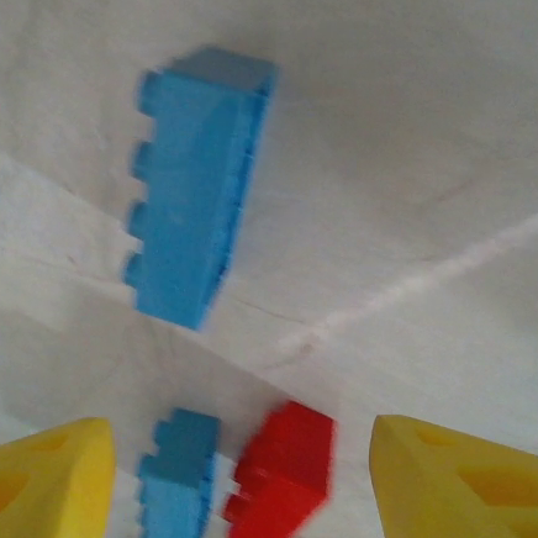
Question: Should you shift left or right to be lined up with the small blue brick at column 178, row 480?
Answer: left

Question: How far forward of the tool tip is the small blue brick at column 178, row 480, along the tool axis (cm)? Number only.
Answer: 4.8

